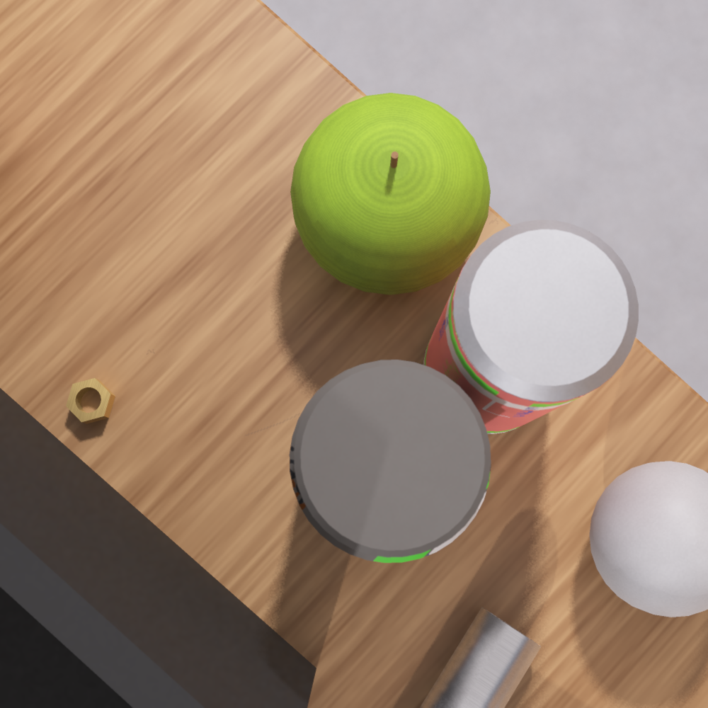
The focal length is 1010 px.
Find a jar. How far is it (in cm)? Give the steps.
Location: (390, 461)
Edge pixels: (289, 461), (490, 461)
Size in the image = 490 - 289 = 201 px
Real size ≈ 5.7 cm
Distance from the camera = focal length * real size / size in the image = 1010 * 5.7 / 201 = 28.6 cm
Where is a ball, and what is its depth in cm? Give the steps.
Location: (655, 538)
Edge pixels: (648, 463), (648, 612)
Size in the image = 612 - 463 = 149 px
Real size ≈ 5.4 cm
Distance from the camera = focal length * real size / size in the image = 1010 * 5.4 / 149 = 36.6 cm
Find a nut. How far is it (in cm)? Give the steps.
Location: (79, 393)
Edge pixels: (84, 422), (97, 378)
Size in the image = sqrt((97 - 84)^2 + (422 - 378)^2) = 46 px
Real size ≈ 1.8 cm
Distance from the camera = focal length * real size / size in the image = 1010 * 1.8 / 46 = 39.5 cm
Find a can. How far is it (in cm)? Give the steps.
Location: (535, 321)
Edge pixels: (470, 255), (594, 389)
Size in the image = sqrt((594 - 470)^2 + (389 - 255)^2) = 183 px
Real size ≈ 5.1 cm
Distance from the camera = focal length * real size / size in the image = 1010 * 5.1 / 183 = 28.1 cm
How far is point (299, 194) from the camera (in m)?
0.376
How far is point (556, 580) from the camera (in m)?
0.405
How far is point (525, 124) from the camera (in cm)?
122.9
